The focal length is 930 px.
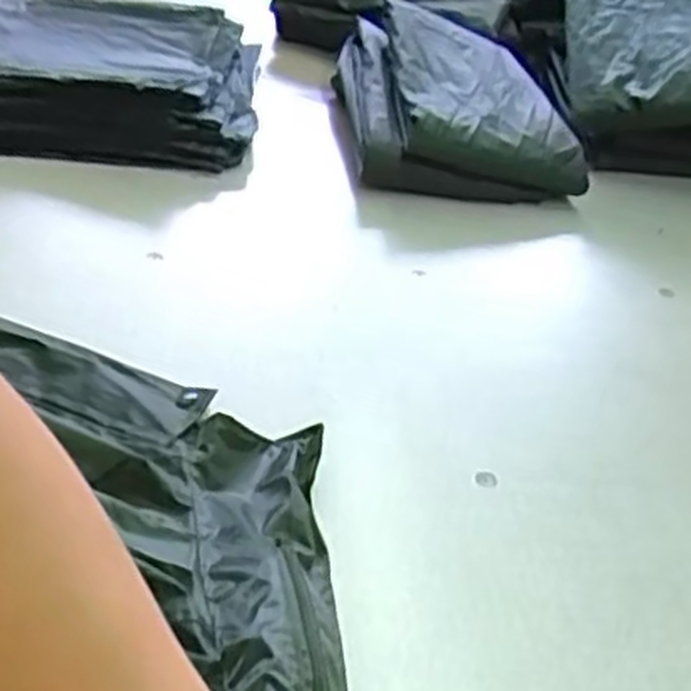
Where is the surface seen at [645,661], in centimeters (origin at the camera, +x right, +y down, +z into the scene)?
(15.9, 16.8, 49.2)

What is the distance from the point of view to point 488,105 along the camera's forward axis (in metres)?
0.966

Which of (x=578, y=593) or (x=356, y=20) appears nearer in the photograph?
(x=578, y=593)

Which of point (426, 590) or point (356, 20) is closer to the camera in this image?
point (426, 590)

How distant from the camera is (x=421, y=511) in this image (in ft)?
1.899

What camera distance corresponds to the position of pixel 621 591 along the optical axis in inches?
20.91

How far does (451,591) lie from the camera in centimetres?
51.9

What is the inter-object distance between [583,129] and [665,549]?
58.4cm

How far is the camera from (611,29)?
108.3 cm

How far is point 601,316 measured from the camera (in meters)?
0.769

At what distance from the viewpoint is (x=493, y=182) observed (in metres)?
0.912

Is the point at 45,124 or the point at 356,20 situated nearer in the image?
the point at 45,124

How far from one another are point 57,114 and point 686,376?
0.599 meters

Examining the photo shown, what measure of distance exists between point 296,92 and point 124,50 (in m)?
0.200

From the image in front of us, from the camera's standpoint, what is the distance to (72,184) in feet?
2.787

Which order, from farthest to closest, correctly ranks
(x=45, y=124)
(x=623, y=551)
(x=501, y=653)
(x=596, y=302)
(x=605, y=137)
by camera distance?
1. (x=605, y=137)
2. (x=45, y=124)
3. (x=596, y=302)
4. (x=623, y=551)
5. (x=501, y=653)

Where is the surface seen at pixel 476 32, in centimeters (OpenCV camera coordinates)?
(15.2, -36.4, 111.1)

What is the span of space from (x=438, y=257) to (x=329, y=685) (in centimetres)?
47.7

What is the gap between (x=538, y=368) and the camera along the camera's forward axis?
70.3cm

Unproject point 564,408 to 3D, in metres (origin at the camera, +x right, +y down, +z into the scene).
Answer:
(0.155, 0.044, 0.663)

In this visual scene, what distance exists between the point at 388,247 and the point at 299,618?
0.464m

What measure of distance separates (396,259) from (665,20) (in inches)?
19.27

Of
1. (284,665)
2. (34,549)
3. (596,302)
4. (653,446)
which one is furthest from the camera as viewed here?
(596,302)
